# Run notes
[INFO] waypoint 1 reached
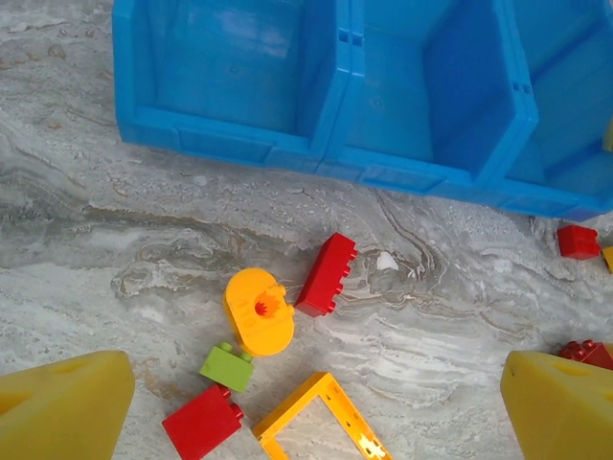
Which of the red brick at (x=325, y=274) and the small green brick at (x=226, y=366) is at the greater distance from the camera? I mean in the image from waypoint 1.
The red brick.
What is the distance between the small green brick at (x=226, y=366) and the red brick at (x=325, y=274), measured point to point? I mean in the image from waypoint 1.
Approximately 0.096 meters.
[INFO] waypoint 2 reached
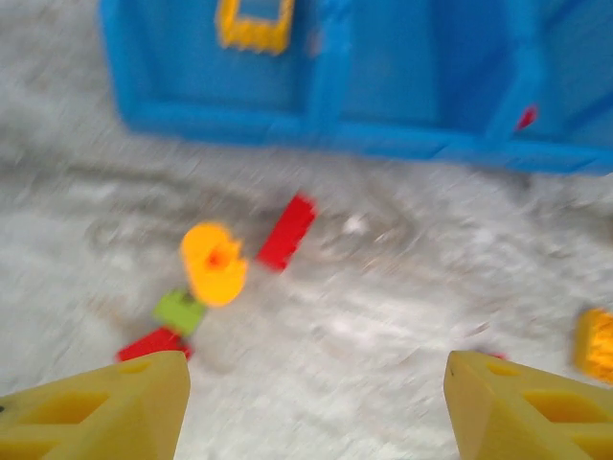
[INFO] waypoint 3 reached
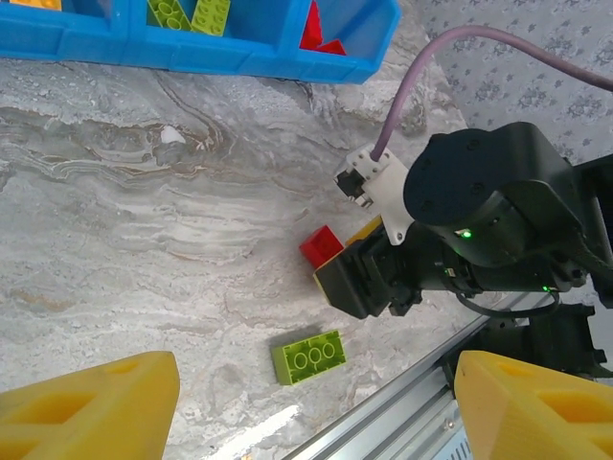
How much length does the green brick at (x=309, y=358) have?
Approximately 0.066 meters.
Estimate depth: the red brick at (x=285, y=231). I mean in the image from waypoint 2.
Approximately 0.300 meters.
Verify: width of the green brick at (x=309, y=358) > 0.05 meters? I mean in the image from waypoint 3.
No.
